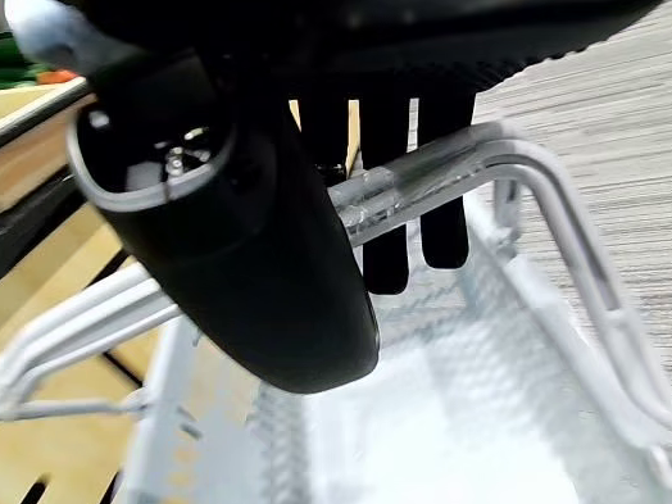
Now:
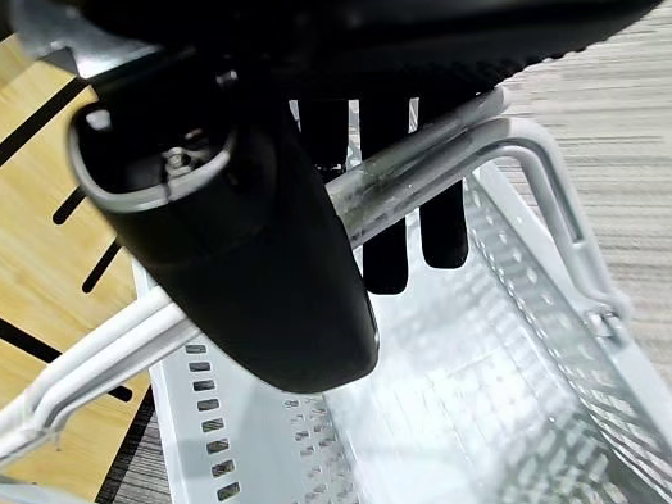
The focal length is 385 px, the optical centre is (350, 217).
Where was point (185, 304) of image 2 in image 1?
on the gripper
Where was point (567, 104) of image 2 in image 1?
[594, 156]
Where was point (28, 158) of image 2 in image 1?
hidden
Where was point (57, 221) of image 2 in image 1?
hidden
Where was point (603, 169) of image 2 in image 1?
[640, 209]
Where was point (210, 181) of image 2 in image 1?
on the gripper
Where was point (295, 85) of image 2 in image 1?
on the gripper
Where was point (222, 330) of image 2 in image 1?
on the gripper
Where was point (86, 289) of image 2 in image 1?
hidden
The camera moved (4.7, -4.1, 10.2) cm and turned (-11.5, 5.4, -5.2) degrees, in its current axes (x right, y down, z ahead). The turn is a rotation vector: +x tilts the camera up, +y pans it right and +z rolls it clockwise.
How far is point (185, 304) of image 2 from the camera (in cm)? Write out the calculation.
In image 1: it moves with the camera, so can't triangulate
Depth ≈ 6.8 cm
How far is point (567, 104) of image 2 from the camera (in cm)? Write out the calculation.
In image 1: (594, 156)
Lens distortion: small
Corrected for the turn = (594, 156) rotated by (11.5, -5.4, 5.2) degrees = (563, 100)
Parallax in x = 563 - 567 = -4 px, too small to triangulate
Depth ≈ 93.4 cm
